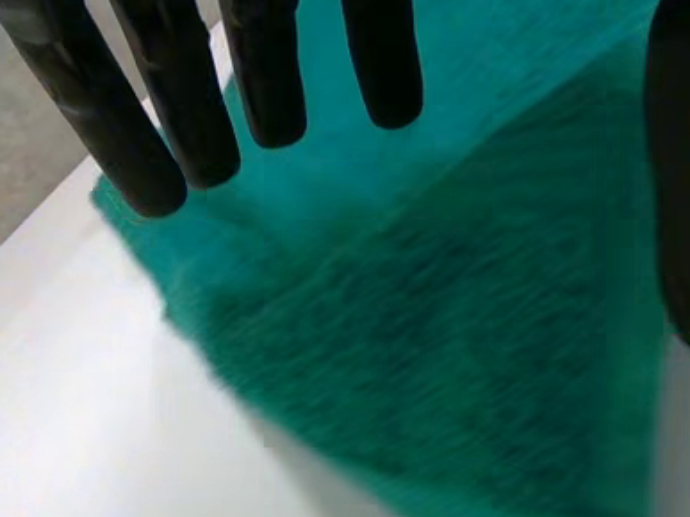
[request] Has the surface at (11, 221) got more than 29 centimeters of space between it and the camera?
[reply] yes
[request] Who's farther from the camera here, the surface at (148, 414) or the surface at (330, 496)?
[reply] the surface at (148, 414)
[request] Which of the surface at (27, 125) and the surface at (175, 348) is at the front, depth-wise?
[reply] the surface at (175, 348)
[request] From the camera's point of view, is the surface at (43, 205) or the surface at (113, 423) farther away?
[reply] the surface at (43, 205)
